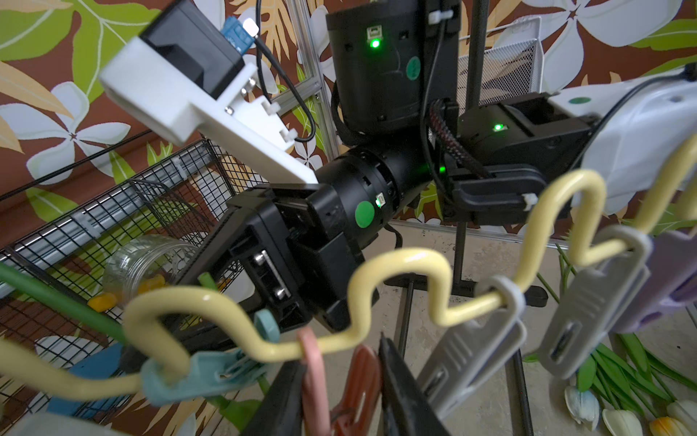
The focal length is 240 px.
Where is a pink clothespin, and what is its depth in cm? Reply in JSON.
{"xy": [354, 404], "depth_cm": 8.1}
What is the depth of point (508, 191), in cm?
13.3
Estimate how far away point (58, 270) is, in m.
0.271
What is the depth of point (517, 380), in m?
0.388
